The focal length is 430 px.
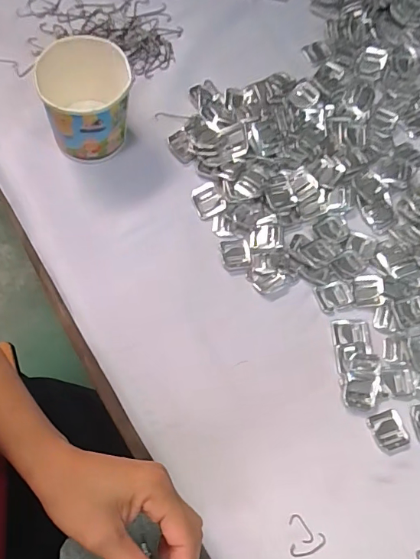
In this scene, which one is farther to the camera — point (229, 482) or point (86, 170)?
point (86, 170)

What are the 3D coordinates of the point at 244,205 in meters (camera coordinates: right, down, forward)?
(0.032, -0.071, 0.491)

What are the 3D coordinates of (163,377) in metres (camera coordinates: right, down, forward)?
(-0.046, 0.097, 0.396)

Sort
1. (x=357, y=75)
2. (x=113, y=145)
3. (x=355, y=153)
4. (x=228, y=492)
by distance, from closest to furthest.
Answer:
(x=228, y=492) < (x=113, y=145) < (x=355, y=153) < (x=357, y=75)

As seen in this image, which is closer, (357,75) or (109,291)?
(109,291)

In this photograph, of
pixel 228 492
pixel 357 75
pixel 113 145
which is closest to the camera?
pixel 228 492

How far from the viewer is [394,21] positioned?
65.7cm

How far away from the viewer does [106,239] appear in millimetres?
455

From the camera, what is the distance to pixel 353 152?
21.44 inches

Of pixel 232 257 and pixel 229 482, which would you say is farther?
pixel 232 257

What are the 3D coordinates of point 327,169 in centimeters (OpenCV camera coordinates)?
(12.1, -10.8, 52.2)

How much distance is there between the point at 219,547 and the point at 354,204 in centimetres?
38.1

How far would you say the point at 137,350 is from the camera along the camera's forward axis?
40.4cm

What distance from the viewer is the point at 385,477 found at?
0.38 meters

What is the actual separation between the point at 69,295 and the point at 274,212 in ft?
0.76

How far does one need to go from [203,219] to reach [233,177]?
0.180 ft

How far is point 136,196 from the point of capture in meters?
0.49

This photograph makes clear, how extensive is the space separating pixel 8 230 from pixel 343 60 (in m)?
1.09

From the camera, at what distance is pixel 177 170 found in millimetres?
508

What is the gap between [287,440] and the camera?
38.6 cm

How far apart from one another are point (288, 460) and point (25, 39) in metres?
0.58

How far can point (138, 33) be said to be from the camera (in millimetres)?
598

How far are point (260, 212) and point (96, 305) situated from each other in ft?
0.66
